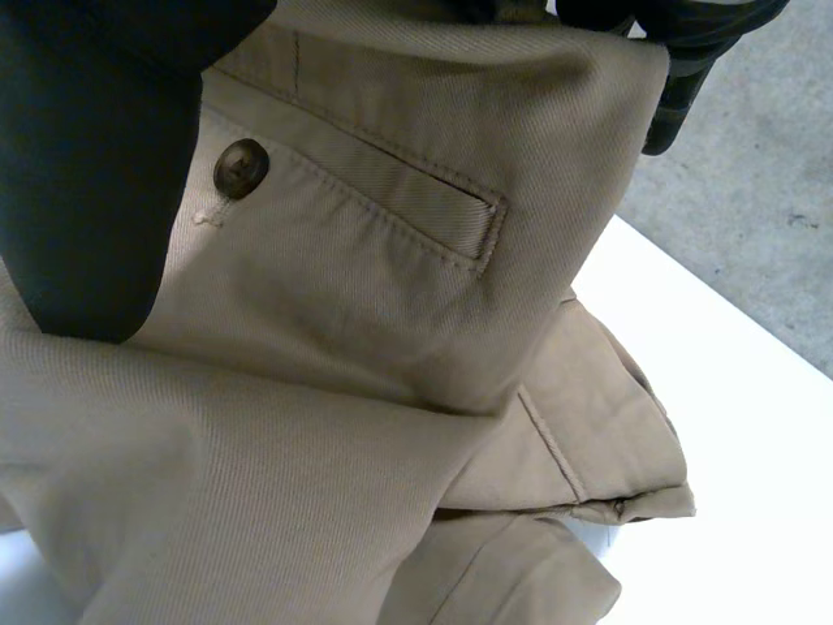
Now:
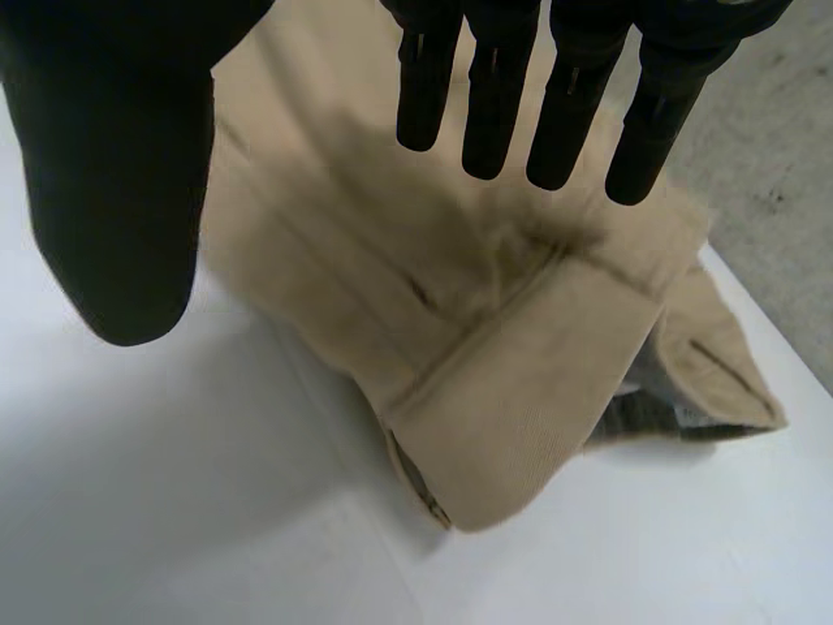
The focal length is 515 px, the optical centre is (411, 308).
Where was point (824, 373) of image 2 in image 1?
[699, 268]
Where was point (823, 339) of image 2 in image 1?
[689, 239]
